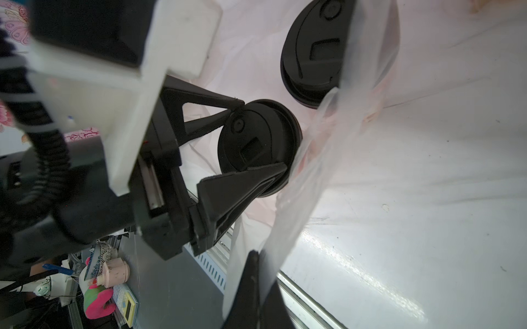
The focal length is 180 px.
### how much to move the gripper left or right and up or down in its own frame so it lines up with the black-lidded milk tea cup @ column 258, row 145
left by 0.1 cm, then up by 2.5 cm

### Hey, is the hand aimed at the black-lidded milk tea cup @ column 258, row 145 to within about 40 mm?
yes

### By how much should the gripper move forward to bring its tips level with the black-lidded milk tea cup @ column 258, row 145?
about 8.6 cm

